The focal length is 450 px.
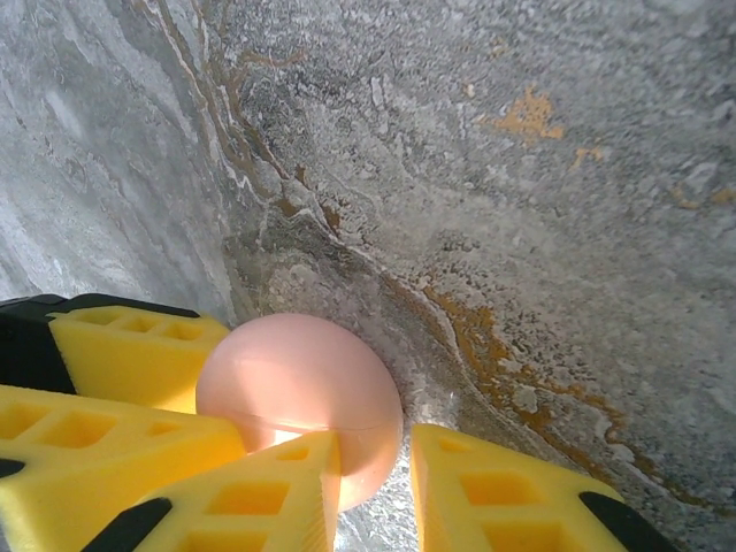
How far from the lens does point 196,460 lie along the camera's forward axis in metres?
0.09

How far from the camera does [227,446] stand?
90mm

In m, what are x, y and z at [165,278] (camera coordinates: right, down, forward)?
(-0.078, 0.001, 0.171)

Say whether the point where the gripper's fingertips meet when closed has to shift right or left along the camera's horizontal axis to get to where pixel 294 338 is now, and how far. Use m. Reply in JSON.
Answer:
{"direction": "left", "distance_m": 0.017}

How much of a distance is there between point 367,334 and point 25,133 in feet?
0.75

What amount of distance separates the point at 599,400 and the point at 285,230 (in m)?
0.08

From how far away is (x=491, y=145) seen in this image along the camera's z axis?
0.239 ft

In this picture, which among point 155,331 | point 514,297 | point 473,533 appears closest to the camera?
point 473,533

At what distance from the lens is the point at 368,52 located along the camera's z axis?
82 millimetres

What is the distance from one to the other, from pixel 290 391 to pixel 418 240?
0.132 feet

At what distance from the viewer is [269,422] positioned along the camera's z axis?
95 millimetres

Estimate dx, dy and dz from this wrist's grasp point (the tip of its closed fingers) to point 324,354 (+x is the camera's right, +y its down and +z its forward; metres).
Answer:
(-0.010, -0.019, 0.001)

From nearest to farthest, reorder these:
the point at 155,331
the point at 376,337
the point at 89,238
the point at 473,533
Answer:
the point at 473,533 < the point at 376,337 < the point at 155,331 < the point at 89,238

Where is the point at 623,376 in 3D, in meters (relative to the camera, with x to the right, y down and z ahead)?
(0.040, 0.016, 0.070)

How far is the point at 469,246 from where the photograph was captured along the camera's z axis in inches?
3.20

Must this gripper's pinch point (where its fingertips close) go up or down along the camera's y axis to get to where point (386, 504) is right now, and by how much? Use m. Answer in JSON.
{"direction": "down", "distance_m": 0.027}

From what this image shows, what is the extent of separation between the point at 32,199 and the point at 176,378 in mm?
209

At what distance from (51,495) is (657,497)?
0.323ft

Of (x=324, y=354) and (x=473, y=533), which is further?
(x=324, y=354)

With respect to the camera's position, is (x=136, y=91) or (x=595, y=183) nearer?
(x=595, y=183)

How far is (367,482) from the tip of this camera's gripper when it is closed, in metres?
0.009

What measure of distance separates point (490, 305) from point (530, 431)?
26mm

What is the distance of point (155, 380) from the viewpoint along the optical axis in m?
0.12

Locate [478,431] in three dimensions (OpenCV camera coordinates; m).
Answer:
(0.023, 0.032, 0.093)

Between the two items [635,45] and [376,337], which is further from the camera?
[376,337]

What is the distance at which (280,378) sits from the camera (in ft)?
0.31

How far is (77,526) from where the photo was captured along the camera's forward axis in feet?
0.24
